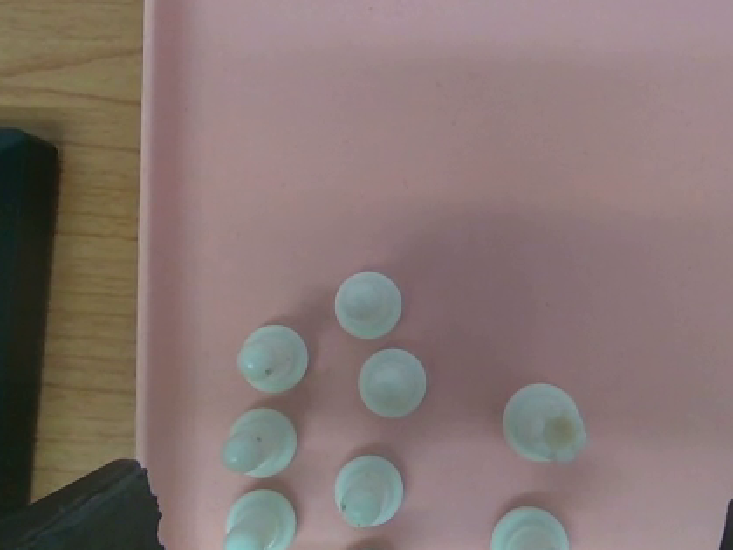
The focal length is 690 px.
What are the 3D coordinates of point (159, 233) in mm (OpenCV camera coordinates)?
(-48, -10, 167)

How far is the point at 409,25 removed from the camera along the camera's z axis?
0.570 ft

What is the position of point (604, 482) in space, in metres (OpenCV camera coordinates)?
(0.056, 0.049, 0.156)

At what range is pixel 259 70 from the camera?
17.6 cm

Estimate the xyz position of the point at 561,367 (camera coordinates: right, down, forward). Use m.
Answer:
(0.047, 0.022, 0.160)

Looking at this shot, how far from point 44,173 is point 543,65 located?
12.6 cm

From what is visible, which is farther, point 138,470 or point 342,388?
point 342,388

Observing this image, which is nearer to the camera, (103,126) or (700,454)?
(700,454)

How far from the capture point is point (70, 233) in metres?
0.18

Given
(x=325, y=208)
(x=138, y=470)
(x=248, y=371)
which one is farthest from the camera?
(x=325, y=208)

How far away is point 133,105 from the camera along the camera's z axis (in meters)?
0.18

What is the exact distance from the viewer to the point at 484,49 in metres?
0.17

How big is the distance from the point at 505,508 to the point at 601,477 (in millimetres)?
24

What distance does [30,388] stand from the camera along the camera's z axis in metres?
0.17

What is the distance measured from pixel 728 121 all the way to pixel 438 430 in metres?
0.10

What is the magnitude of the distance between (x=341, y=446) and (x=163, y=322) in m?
0.05

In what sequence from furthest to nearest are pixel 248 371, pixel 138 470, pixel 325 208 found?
1. pixel 325 208
2. pixel 248 371
3. pixel 138 470

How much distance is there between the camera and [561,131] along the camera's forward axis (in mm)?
166

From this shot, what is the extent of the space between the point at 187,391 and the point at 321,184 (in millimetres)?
59

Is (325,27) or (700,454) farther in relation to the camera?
(325,27)

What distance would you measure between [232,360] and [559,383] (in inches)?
3.08

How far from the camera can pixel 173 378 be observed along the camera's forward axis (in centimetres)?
16.6

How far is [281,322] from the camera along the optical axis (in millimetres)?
168
